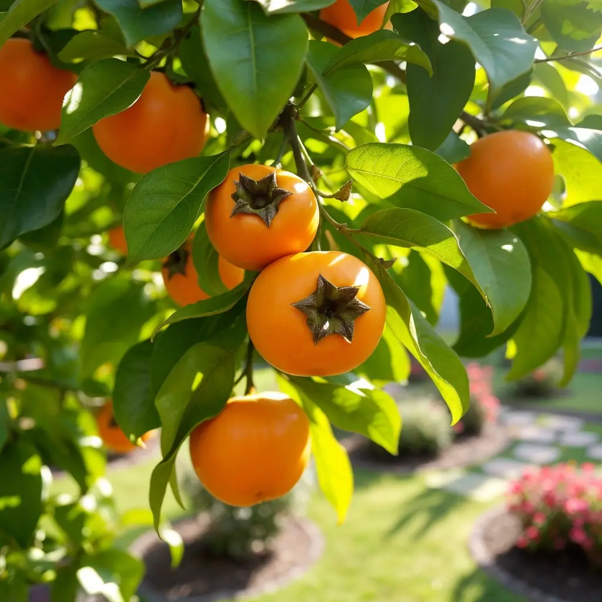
Query: What's the 3D distance the green leaf at 188,407 to the ripe orange persimmon at 315,314?
1) 9.8 centimeters
2) 5.5 centimeters
Result: 1)
Query: depth of the green leaf at 188,407
1) 53.4 centimeters
2) 77.5 centimeters
3) 112.4 centimeters
4) 36.8 centimeters
Result: 1)
Query: How far into the scene is the ripe orange persimmon at 315,314, counting from the camera?
1) 24.2 centimeters
2) 49.4 centimeters
3) 100.9 centimeters
4) 11.9 centimeters
Result: 2)
